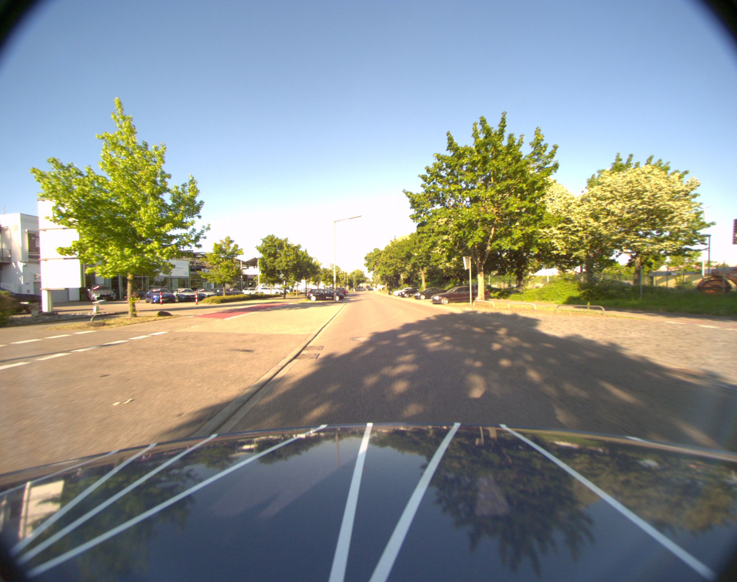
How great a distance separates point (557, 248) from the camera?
19.9 metres

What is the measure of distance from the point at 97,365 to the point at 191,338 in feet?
9.07

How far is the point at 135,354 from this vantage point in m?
6.31

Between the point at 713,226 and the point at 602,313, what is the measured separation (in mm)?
21102

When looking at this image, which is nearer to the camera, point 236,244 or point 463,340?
point 463,340

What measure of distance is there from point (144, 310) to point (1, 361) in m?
13.9

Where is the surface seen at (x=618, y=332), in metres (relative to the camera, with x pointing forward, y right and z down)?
(8.44, 8.10, 1.25)

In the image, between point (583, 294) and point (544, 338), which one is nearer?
point (544, 338)

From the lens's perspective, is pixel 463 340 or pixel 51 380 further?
pixel 463 340

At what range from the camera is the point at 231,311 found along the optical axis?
17219mm

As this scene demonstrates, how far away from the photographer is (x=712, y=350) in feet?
19.9

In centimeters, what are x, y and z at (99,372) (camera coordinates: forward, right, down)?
(502, -525, 153)

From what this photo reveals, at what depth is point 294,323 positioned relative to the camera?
12.2m

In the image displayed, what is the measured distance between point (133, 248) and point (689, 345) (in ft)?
62.6

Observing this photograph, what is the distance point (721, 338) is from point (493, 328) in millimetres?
5760

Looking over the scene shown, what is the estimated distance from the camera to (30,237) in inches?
1040

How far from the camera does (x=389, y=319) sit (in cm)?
1341

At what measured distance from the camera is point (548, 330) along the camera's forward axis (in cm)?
942

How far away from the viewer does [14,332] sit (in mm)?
9137

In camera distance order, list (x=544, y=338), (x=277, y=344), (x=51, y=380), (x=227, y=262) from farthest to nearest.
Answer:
(x=227, y=262)
(x=544, y=338)
(x=277, y=344)
(x=51, y=380)

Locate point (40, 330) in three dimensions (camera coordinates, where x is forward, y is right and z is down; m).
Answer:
(9.60, -12.21, 1.35)

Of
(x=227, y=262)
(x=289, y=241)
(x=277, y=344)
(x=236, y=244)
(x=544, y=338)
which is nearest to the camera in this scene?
(x=277, y=344)

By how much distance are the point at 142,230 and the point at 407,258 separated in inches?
1145
